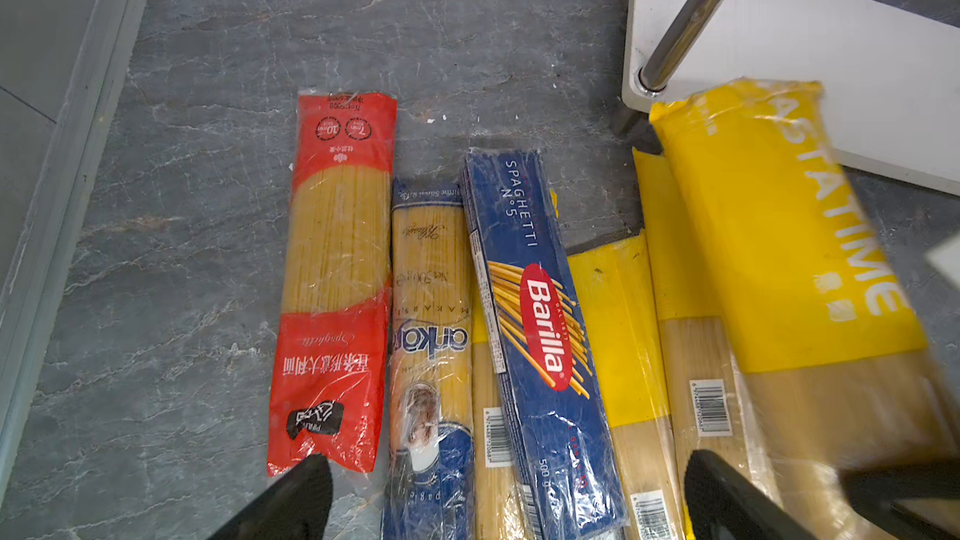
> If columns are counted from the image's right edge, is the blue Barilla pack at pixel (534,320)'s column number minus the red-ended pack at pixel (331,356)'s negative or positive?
Negative
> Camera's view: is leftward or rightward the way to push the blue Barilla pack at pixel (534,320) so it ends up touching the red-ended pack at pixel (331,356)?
Leftward
